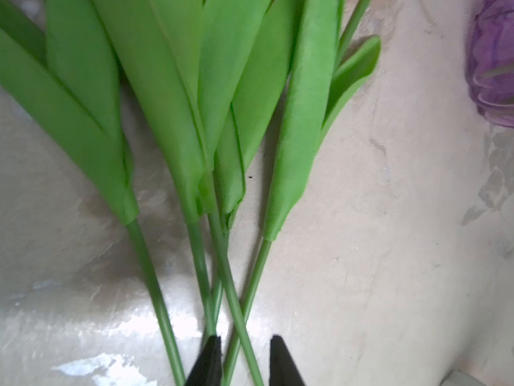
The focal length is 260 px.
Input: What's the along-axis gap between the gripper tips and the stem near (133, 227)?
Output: about 0.024 m
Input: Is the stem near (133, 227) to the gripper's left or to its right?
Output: left
